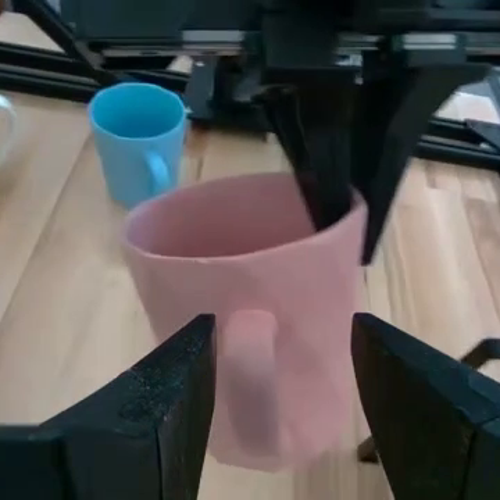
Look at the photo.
The handle @ (245, 365) lies roughly 16 millimeters from the fingertips.
